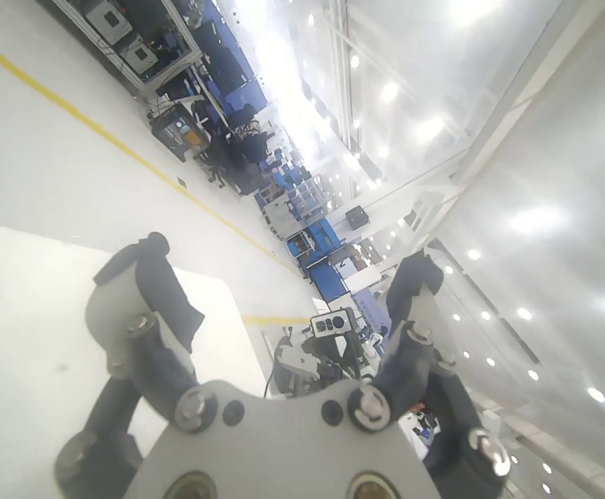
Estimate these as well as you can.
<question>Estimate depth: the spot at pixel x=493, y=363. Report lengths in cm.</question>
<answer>Somewhere near 521.9 centimetres.</answer>
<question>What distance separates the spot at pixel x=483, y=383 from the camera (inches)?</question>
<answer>Roughly 215.1 inches.</answer>
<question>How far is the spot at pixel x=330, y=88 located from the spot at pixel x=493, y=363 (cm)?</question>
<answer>approx 759.3 centimetres</answer>
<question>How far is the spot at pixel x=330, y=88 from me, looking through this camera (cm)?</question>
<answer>That's 614.3 centimetres.</answer>
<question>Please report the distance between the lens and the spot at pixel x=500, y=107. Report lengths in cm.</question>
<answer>Looks like 377.8 centimetres.</answer>
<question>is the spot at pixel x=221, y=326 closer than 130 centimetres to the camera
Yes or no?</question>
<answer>Yes.</answer>
